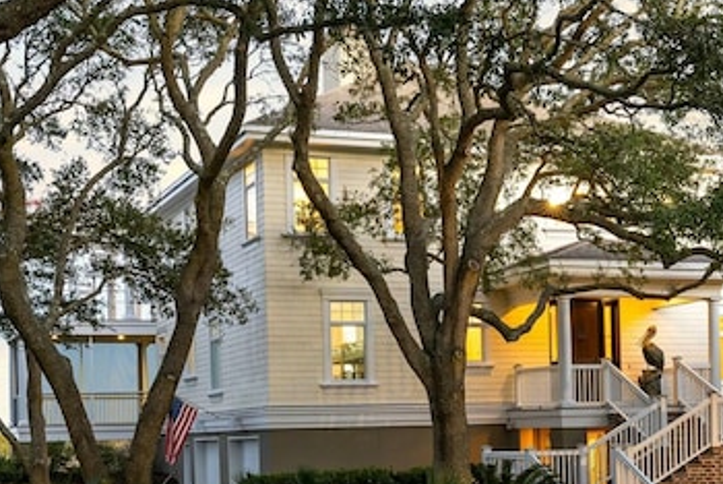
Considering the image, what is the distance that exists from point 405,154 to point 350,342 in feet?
34.1

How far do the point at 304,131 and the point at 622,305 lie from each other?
1391cm

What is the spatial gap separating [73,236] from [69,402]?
6475 millimetres

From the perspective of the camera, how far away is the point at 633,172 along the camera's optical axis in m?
20.9

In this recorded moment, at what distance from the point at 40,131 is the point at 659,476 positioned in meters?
11.6

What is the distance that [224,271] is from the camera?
90.9 feet

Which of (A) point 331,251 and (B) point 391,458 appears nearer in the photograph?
(A) point 331,251

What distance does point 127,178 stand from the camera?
84.3 ft

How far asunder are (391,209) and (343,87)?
4665 mm

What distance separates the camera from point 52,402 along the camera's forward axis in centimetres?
4224

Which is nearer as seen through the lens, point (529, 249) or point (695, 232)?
point (695, 232)

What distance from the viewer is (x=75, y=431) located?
2070cm

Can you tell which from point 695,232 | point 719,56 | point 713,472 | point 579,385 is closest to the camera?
point 719,56

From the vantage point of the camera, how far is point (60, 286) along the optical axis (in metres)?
24.2

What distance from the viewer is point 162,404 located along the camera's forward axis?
20.5 meters

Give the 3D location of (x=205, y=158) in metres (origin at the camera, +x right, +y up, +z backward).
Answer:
(-2.14, 1.15, -21.12)

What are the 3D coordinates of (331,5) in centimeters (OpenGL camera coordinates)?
(-29, 226, -1454)

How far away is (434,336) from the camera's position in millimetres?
20371

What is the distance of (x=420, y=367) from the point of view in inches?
816

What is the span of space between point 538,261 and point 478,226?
7.50 m

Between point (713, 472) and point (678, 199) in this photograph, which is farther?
point (713, 472)

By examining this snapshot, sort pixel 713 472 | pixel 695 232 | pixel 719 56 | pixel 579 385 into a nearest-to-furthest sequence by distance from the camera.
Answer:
pixel 719 56
pixel 695 232
pixel 713 472
pixel 579 385
